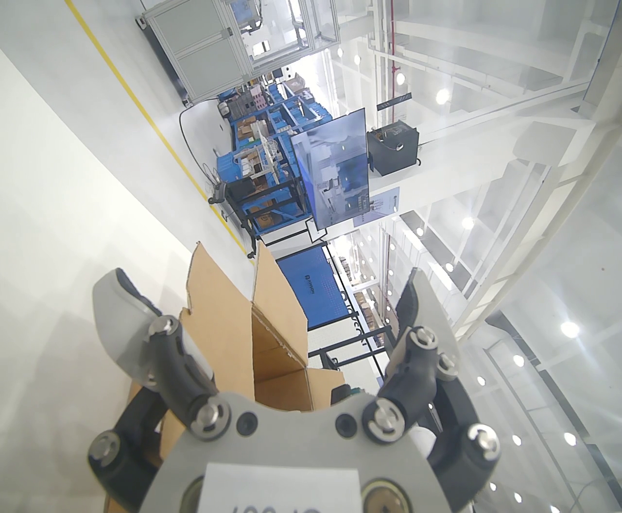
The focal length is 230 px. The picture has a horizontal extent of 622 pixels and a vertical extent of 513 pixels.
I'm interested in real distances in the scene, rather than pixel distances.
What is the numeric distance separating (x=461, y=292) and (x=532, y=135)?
10.829ft

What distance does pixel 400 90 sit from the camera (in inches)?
183.09

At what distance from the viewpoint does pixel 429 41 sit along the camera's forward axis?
3.863 meters

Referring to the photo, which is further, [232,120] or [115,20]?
[232,120]

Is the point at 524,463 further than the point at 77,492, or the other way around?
the point at 524,463

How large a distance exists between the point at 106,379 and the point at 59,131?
1.025 ft

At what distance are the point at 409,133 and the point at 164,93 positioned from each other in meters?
3.163

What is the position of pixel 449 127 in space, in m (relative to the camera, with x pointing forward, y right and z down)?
(3.488, 2.370, -2.084)

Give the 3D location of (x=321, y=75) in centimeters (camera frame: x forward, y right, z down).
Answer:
(523.7, 57.4, -430.0)

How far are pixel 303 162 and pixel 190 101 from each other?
1574 millimetres

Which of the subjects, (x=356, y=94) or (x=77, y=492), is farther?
(x=356, y=94)

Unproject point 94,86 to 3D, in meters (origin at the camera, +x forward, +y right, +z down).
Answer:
(1.291, -1.235, -1.058)

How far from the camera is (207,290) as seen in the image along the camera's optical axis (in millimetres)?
196

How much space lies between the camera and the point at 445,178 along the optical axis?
3.709 metres

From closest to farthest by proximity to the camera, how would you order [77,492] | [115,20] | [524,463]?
[77,492], [115,20], [524,463]

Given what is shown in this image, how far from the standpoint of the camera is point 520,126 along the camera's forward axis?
3.324 metres

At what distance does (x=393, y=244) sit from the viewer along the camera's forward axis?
226.06 inches

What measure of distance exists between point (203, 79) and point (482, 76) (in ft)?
14.016

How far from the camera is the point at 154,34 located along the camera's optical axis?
222.0cm

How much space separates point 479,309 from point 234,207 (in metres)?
5.531

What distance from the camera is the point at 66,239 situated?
0.795ft

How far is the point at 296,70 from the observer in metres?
5.288

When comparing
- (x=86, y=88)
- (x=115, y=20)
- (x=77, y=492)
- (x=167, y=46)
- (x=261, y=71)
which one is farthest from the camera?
(x=261, y=71)
